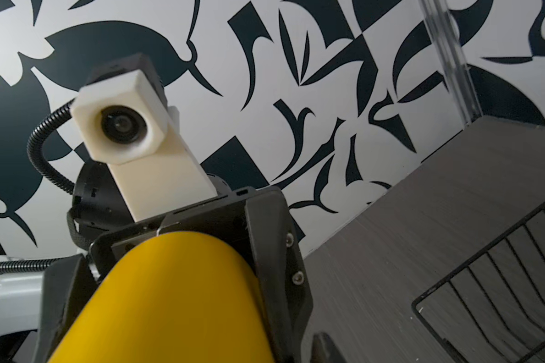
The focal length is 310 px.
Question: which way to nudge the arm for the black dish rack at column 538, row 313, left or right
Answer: right

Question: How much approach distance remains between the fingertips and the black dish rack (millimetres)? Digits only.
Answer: 196

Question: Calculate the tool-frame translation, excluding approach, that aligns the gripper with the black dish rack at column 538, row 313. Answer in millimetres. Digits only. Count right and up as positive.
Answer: 328, -217

